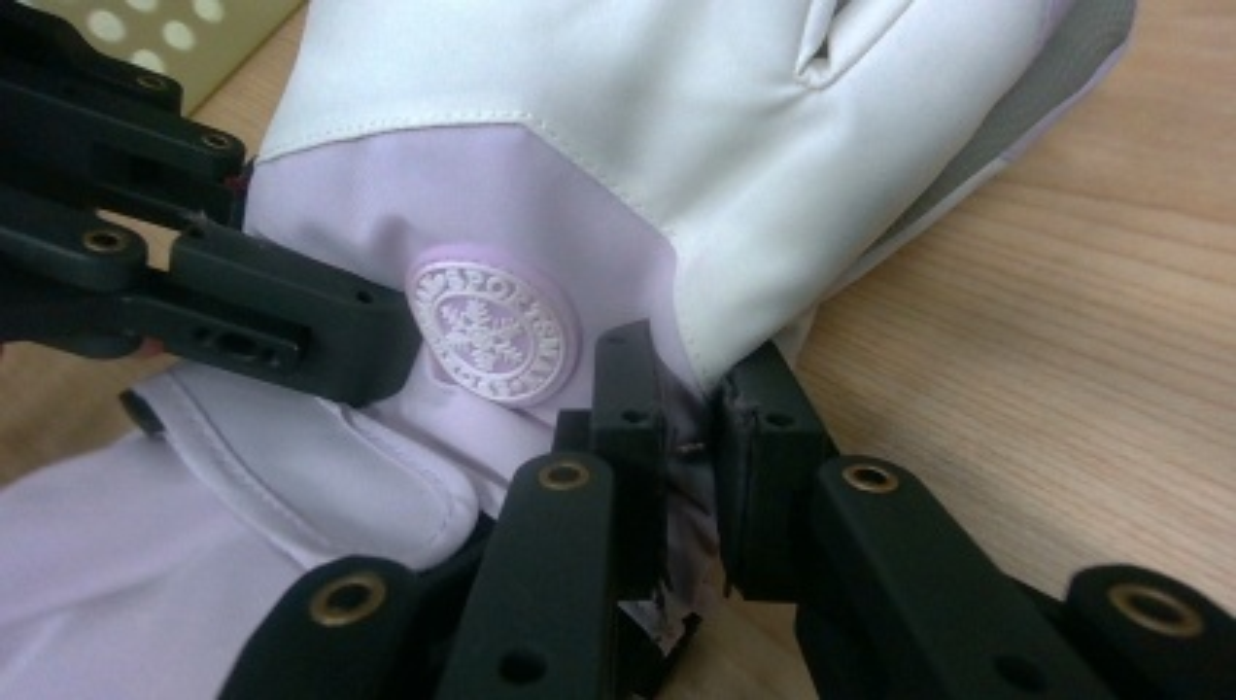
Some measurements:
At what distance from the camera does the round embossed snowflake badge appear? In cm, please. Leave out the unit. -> 9
